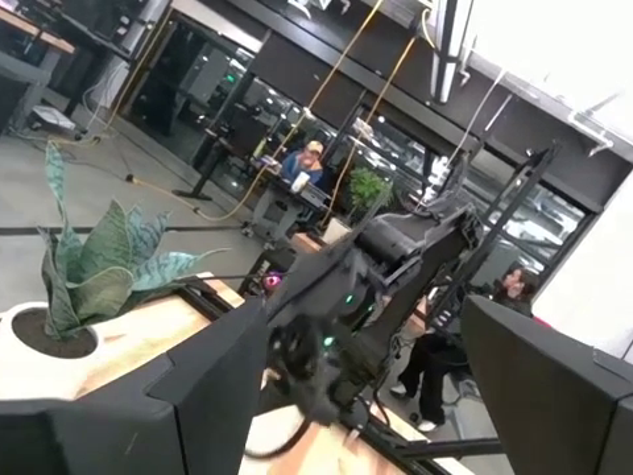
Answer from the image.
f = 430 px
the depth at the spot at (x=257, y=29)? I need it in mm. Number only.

4666

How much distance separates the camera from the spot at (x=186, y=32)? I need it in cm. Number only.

483.7

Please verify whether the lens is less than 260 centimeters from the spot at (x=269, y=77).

no

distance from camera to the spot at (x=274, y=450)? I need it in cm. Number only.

59.1

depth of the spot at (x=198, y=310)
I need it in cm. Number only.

82.5

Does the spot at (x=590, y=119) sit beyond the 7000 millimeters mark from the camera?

no

